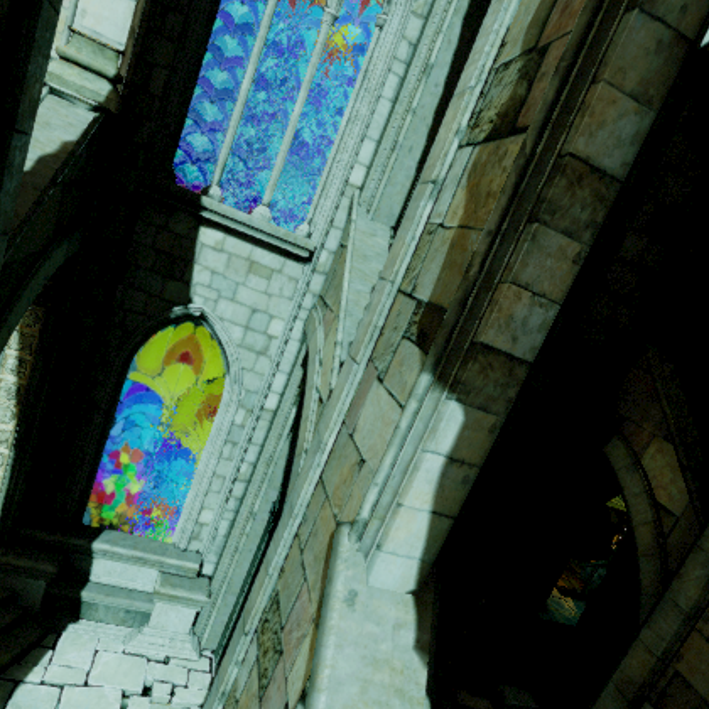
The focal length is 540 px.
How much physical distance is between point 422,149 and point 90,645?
984 centimetres

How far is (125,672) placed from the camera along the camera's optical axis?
28.5 feet

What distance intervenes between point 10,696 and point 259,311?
6965 mm

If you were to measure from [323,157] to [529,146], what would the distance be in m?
13.6

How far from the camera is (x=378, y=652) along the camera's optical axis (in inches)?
150

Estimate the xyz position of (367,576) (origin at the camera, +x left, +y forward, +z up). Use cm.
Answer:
(-10, 399, -170)

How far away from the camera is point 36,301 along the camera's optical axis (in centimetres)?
772

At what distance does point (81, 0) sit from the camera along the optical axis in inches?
279

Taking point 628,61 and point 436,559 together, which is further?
point 436,559

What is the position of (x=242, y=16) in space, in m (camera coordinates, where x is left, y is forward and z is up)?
(1.70, 8.56, 5.08)

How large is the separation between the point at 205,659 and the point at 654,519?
8195 millimetres

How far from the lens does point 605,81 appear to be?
3366mm

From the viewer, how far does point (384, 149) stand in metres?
8.34

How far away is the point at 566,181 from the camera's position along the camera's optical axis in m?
3.48

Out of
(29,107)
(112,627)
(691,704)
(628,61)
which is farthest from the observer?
(112,627)

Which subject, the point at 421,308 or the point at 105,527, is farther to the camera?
the point at 105,527

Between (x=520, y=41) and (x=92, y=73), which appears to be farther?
(x=92, y=73)

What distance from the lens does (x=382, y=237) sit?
8.28 metres

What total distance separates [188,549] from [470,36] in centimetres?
963

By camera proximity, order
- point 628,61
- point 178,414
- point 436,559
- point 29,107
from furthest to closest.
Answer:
point 178,414 > point 29,107 > point 436,559 > point 628,61

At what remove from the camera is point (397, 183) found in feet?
27.4

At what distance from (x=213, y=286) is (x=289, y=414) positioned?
2422mm

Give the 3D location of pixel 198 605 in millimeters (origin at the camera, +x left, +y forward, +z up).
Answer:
(2814, 9385, -4534)
